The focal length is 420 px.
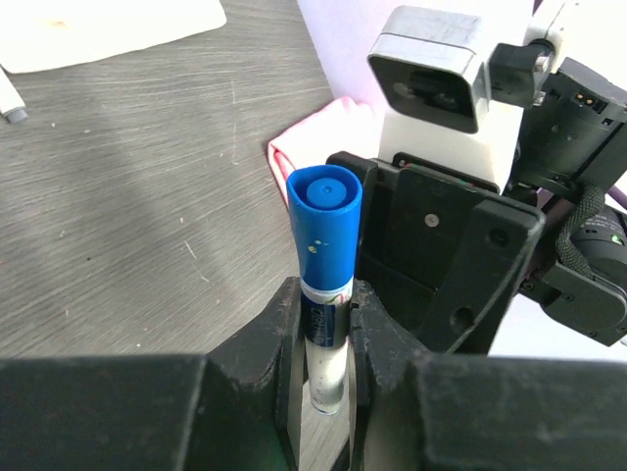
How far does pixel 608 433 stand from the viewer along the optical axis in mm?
30

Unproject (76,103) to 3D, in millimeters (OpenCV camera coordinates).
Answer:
(-160, -89, 292)

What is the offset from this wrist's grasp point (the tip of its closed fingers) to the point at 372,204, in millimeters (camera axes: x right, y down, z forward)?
(22, -32, 37)

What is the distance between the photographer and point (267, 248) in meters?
0.422

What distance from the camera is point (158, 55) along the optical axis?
0.363 m

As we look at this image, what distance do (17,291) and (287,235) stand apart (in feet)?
0.849

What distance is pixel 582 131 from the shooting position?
19.5 cm

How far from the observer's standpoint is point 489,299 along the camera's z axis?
0.498 ft

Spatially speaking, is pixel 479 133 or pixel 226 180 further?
pixel 226 180

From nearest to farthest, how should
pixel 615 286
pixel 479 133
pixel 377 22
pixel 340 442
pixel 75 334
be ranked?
pixel 479 133 → pixel 615 286 → pixel 75 334 → pixel 340 442 → pixel 377 22

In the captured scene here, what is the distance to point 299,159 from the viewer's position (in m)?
0.476

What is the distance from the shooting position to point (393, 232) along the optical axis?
0.601 feet

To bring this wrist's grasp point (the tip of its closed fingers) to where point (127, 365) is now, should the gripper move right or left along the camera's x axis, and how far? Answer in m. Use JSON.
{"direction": "left", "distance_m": 0.019}

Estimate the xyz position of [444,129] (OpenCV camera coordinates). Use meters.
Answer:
(0.055, -0.044, 0.174)

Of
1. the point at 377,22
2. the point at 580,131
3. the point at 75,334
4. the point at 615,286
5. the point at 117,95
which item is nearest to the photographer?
the point at 580,131

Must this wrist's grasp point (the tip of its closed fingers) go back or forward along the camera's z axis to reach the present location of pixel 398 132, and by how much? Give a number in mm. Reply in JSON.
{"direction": "forward", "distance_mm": 39}

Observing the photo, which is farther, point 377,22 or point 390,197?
point 377,22

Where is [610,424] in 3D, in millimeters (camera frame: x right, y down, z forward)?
(22, 14, 30)

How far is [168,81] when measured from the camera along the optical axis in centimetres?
36.6

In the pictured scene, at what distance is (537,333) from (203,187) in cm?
58.4

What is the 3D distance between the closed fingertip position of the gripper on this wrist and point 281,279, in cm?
28.2

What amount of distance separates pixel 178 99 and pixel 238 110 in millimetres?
78

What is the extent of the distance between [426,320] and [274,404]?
109 millimetres

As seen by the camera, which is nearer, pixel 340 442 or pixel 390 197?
pixel 390 197

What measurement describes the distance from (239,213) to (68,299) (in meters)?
0.174

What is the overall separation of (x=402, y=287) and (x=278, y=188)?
0.295 metres

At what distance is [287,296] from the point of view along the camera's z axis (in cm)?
12.5
